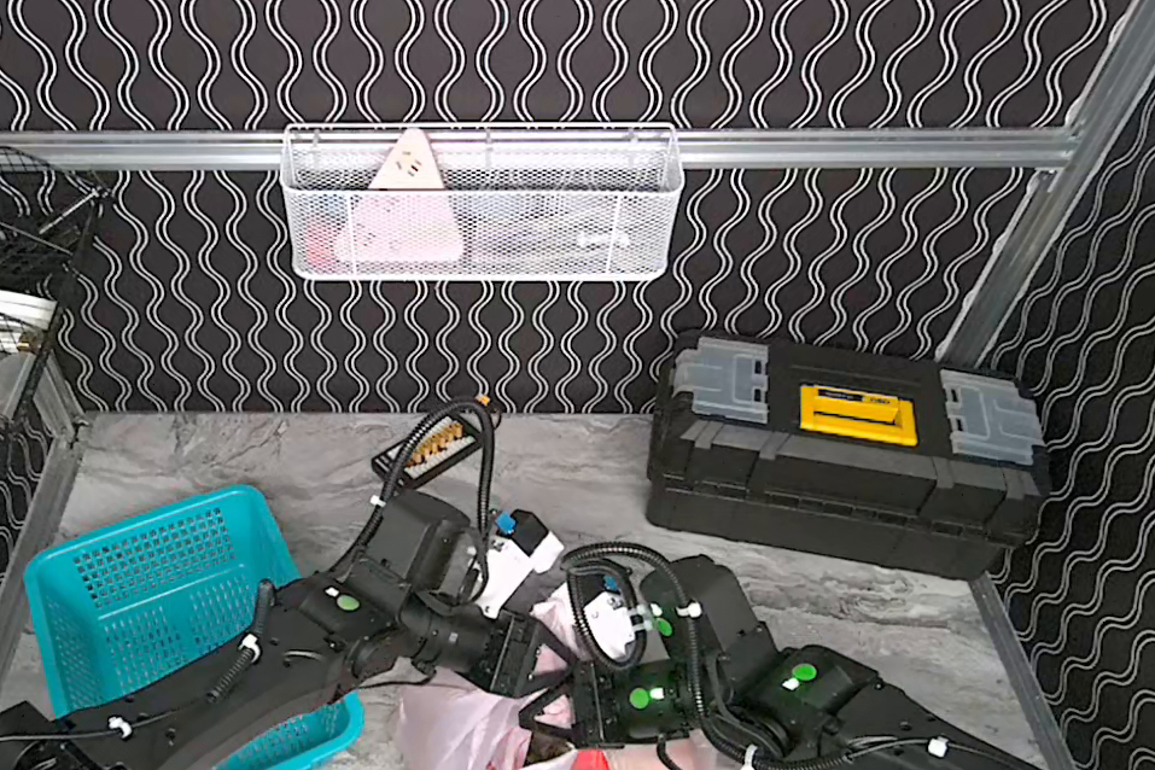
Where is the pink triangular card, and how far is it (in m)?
(378, 227), 0.889 m
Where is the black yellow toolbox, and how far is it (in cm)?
(958, 451), 95.5 cm
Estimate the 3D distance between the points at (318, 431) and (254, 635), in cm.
69.2
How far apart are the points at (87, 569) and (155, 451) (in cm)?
26.0
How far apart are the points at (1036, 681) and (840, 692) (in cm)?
62.1
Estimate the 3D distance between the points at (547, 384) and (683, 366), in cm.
23.8
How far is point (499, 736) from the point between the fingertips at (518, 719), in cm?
3.4
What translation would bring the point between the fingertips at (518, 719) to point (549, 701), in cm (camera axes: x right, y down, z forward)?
2.4, -2.0, -2.2
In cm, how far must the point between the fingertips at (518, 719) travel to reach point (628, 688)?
12.1
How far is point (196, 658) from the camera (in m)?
0.547
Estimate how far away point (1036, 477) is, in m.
0.935
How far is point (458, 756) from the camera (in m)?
0.807
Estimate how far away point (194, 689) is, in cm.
52.1
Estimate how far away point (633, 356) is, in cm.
119.8
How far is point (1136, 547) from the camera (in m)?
0.866
